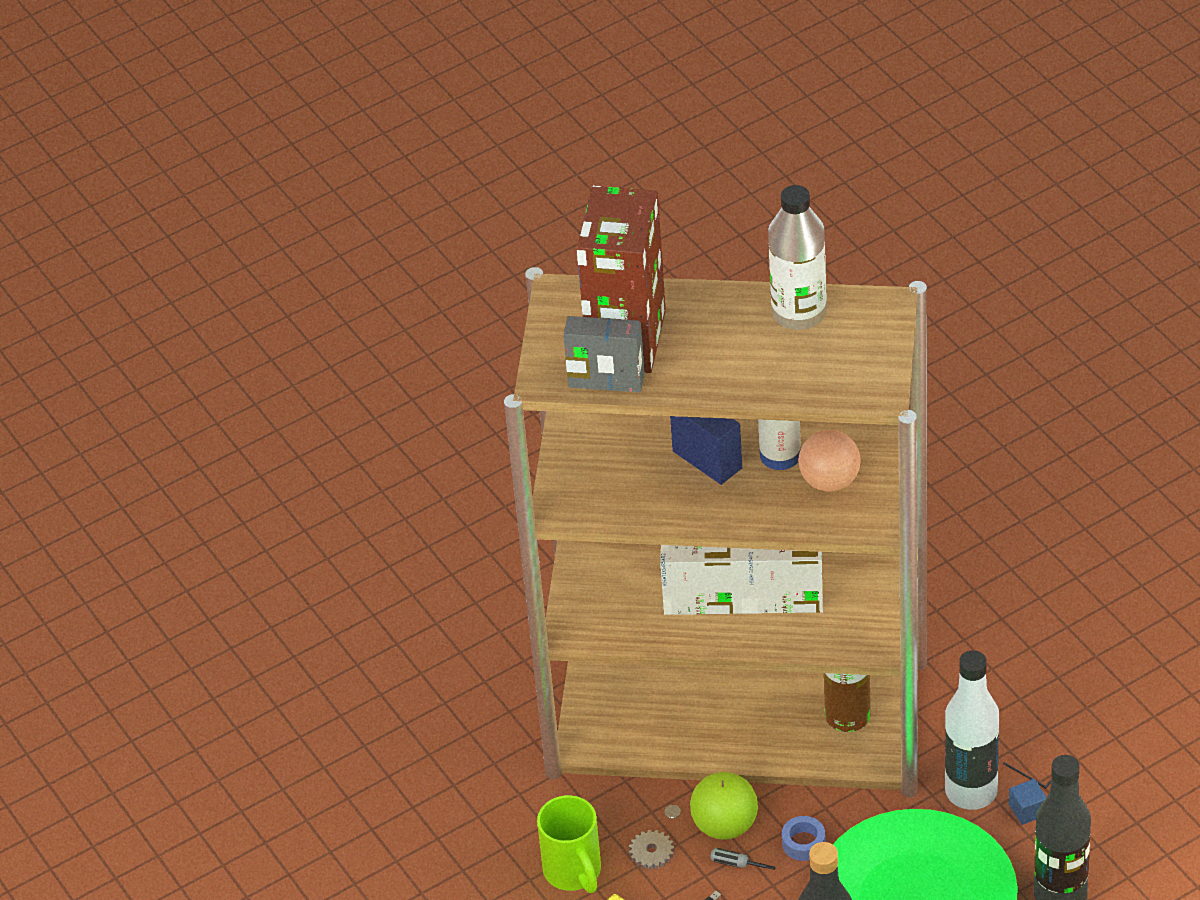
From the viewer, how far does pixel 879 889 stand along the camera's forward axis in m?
4.658

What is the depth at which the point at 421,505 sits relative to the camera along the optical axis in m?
5.093

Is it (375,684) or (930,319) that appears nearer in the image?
(375,684)

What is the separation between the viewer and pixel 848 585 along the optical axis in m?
4.679

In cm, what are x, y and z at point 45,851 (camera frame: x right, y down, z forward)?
(-63.8, 46.2, 476.8)

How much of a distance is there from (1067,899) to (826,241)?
110.1 cm

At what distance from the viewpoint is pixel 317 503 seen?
16.751 ft

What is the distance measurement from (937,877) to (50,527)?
120.7cm

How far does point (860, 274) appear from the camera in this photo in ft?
17.442

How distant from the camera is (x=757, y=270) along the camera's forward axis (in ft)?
17.494

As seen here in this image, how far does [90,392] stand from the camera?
206.92 inches

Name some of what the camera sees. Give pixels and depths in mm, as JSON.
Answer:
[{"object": "bottle", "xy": [797, 262], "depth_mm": 4305}]

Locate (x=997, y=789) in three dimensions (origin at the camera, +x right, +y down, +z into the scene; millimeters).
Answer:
(455, 388, 4742)

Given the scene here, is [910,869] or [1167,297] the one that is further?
[1167,297]

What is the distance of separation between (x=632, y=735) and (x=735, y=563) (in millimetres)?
321

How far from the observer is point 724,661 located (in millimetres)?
4617

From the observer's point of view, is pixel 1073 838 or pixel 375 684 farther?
pixel 375 684

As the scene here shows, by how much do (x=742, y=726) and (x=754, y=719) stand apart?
17mm
